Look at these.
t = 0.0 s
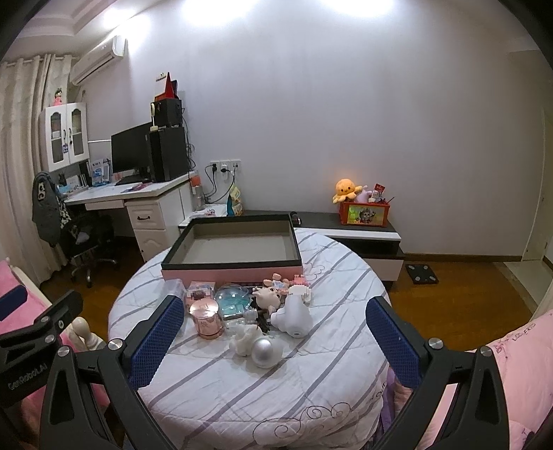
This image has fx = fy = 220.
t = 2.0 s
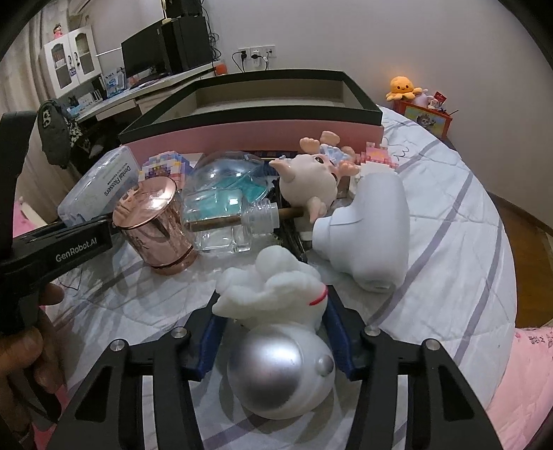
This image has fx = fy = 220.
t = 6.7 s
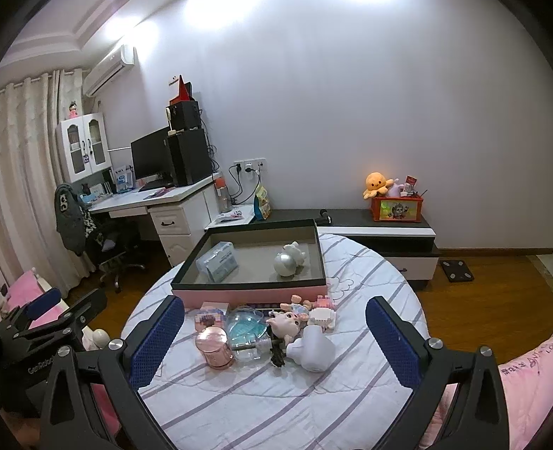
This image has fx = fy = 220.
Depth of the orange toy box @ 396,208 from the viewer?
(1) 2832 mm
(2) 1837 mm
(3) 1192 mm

3

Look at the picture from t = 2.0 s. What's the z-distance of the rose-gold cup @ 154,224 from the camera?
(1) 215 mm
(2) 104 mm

2

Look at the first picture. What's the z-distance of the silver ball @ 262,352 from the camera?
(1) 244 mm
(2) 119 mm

1

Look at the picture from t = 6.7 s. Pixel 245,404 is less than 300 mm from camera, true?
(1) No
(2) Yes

2

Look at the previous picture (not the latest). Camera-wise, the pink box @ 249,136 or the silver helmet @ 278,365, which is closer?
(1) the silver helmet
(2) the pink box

1

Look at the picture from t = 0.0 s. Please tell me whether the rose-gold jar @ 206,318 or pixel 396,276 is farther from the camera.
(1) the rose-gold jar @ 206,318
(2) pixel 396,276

2

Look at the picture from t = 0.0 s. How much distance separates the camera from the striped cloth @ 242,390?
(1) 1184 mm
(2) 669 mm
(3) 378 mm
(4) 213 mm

4

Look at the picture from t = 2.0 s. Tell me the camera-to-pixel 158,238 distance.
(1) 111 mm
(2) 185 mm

1

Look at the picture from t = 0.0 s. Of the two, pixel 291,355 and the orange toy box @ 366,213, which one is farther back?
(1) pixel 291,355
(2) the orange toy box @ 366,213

2

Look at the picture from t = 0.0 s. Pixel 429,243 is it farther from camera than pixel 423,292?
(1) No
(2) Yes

2

